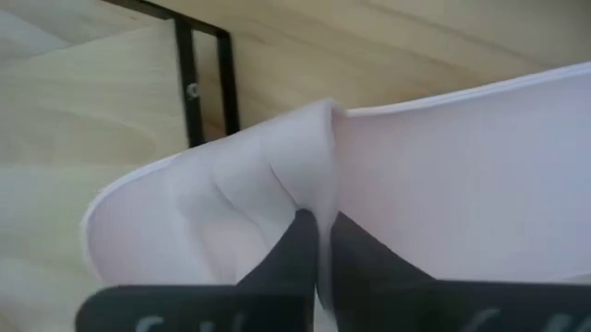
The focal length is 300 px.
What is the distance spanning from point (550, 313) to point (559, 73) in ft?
0.413

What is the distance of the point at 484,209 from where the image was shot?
131 mm

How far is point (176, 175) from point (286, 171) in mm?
55

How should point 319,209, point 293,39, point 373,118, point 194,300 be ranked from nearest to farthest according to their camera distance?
point 194,300, point 319,209, point 373,118, point 293,39

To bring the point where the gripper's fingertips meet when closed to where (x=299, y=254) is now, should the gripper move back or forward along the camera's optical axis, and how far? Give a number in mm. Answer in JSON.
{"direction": "back", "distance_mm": 39}

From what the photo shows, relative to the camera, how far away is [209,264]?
14.2cm

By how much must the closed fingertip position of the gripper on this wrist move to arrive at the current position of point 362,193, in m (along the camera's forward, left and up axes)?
(0.025, -0.021, 0.007)

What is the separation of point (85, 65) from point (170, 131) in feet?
0.229

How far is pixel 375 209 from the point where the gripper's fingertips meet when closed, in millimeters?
39

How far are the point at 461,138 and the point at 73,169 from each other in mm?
222

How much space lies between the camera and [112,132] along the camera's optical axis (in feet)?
0.567

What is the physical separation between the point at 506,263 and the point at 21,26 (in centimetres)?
39.2

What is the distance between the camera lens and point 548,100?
0.118m

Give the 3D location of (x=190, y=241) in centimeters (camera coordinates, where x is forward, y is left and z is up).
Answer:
(14.1, 4.8, -3.5)

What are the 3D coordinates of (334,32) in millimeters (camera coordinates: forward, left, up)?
(161, -23, 73)

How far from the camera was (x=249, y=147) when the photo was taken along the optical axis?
119 mm

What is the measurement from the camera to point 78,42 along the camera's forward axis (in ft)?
0.773

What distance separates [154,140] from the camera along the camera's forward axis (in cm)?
16.2

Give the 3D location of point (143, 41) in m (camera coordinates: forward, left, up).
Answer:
(0.151, 0.076, 0.064)

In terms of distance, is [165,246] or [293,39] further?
[293,39]

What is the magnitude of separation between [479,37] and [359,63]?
0.056 meters

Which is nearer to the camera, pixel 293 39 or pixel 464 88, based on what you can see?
pixel 464 88

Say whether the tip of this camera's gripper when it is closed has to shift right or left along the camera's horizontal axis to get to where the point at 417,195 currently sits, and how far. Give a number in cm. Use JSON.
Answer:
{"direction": "right", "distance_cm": 4.6}

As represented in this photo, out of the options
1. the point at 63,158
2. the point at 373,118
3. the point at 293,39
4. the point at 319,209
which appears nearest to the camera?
the point at 319,209

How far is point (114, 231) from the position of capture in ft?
0.465

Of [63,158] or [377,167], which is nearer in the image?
[377,167]

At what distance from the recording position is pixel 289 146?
0.366 feet
